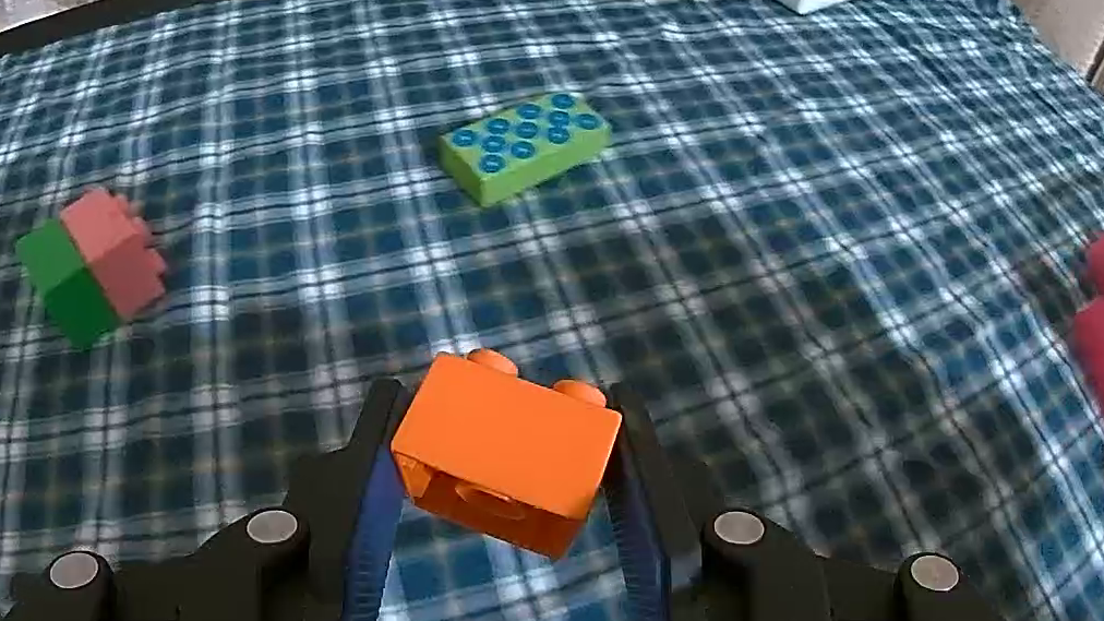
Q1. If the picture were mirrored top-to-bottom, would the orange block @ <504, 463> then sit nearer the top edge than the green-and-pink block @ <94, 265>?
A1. yes

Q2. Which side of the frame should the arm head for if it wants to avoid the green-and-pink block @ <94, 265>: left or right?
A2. right

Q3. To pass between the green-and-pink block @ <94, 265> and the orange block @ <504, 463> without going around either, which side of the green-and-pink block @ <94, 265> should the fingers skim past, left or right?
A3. right

